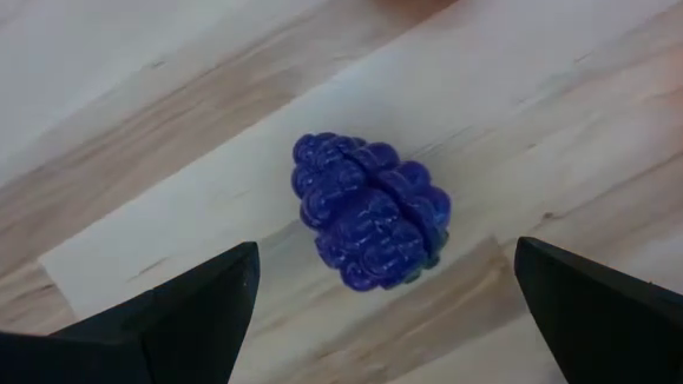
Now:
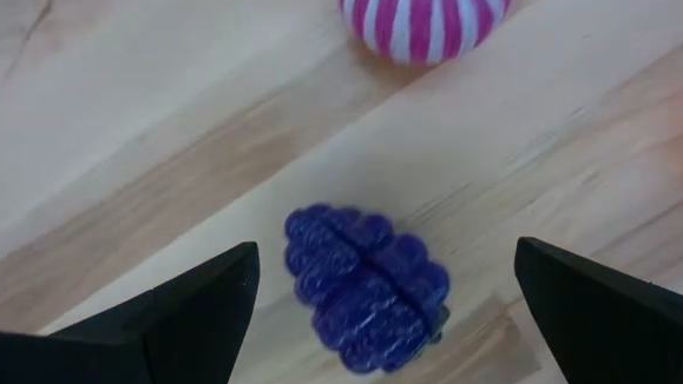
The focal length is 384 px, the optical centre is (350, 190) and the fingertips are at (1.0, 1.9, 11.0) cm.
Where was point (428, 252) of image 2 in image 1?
[431, 178]
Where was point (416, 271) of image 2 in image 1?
[419, 192]
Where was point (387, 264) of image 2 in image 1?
[392, 182]
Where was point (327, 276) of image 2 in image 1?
[332, 194]
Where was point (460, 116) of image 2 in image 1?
[470, 55]
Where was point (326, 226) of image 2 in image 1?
[334, 148]
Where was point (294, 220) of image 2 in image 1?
[302, 145]
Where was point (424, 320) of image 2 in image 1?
[424, 237]
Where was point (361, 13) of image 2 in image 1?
out of view
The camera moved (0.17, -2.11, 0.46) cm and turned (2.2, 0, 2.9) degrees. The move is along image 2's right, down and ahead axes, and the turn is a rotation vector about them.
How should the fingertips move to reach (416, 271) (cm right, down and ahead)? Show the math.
Match in image 1: (419, 192)
Lens distortion: small
Without the rotation = (419, 192) rotated by (-2.2, 0, -2.9) degrees = (419, 203)
Disparity in y = 203 - 271 = -68 px
Pixels from centre = 203 - 190 = 13 px
Depth = (focal length * move down - pixels from centre * move ahead) / disparity = (384 * (-2.11) - 13 * 0.46) / (-68) = (-810.24 - 5.98) / (-68) = -816.22 / (-68) = 12.0 cm
Right of the camera = (x - centre x) * depth / focal length = (416 - 350) * 12.0 / 384 = 2.1 cm
Down from the camera = (y - centre y) * depth / focal length = (271 - 190) * 12.0 / 384 = 2.5 cm
From the fingertips = (right, down, depth) - fingertips = (2.1, 2.5, 12.0) - (1.0, 1.9, 11.0) = (1.1, 0.6, 1.0) cm
Between the fingers? maybe
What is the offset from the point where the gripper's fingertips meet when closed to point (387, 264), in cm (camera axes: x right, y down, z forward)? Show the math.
Match in image 1: (392, 182)
Lens distortion: small
Without the rotation = (392, 182) rotated by (-2.2, 0, -2.9) degrees = (392, 195)
Disparity in y = 195 - 264 = -69 px
Pixels from centre = 195 - 190 = 5 px
Depth = (focal length * move down - pixels from centre * move ahead) / disparity = (384 * (-2.11) - 5 * 0.46) / (-69) = (-810.24 - 2.3) / (-69) = -812.54 / (-69) = 11.8 cm
Right of the camera = (x - centre x) * depth / focal length = (387 - 350) * 11.8 / 384 = 1.1 cm
Down from the camera = (y - centre y) * depth / focal length = (264 - 190) * 11.8 / 384 = 2.3 cm
From the fingertips = (right, down, depth) - fingertips = (1.1, 2.3, 11.8) - (1.0, 1.9, 11.0) = (0.1, 0.4, 0.8) cm
Between the fingers? maybe
